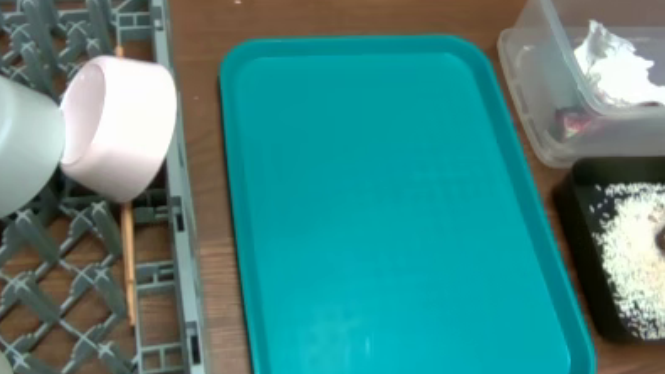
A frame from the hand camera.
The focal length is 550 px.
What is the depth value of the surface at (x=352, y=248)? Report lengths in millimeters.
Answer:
508 mm
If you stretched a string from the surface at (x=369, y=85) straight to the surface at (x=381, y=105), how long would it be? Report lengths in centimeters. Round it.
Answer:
3 cm
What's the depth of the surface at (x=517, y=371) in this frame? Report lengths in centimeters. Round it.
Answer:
48 cm
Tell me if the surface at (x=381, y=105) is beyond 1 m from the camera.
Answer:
no
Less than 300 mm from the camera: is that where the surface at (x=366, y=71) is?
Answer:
no
